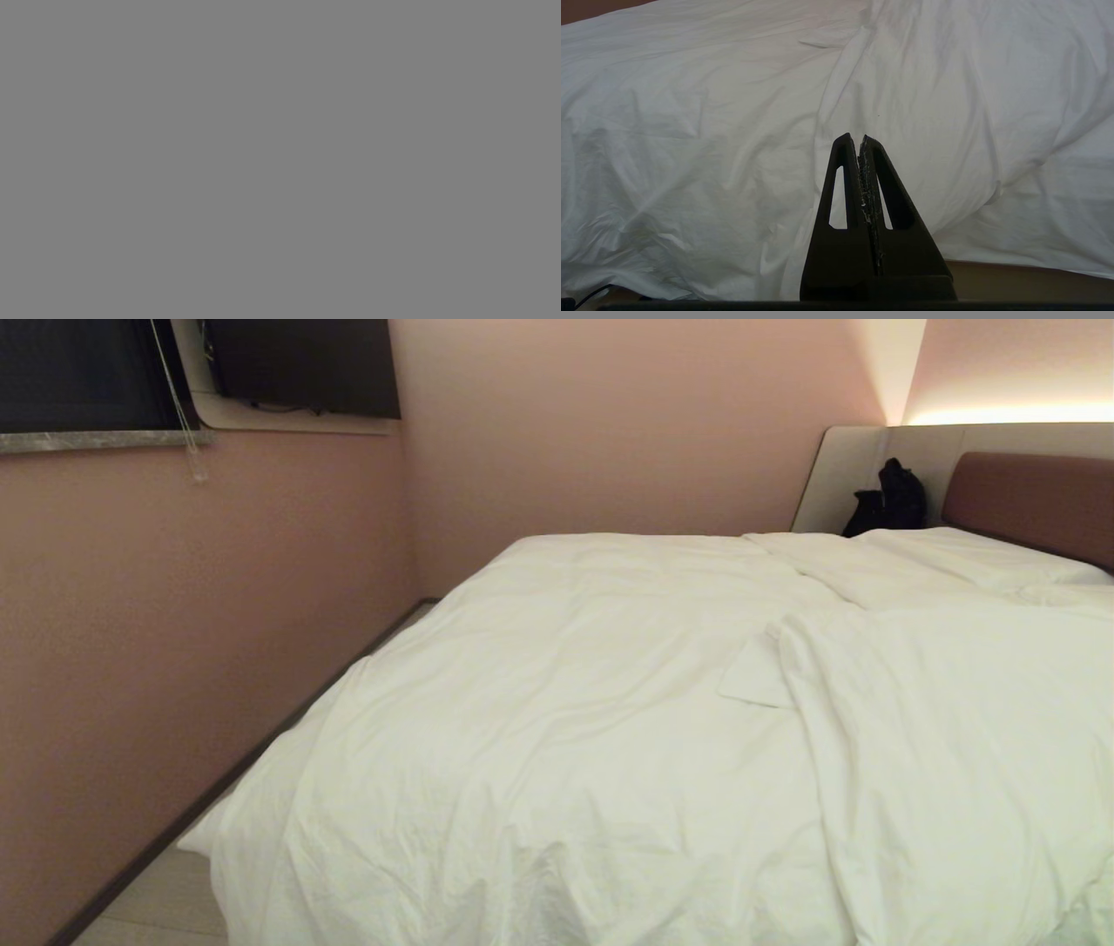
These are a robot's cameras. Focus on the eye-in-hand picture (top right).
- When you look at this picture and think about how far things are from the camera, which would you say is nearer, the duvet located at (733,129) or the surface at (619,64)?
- the duvet located at (733,129)
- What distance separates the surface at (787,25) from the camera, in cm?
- roughly 69.1 cm
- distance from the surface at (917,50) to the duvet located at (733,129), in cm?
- roughly 29.3 cm
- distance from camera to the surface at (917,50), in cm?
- roughly 40.4 cm
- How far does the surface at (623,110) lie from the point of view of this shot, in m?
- roughly 0.425 m
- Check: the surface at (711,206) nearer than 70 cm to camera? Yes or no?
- yes
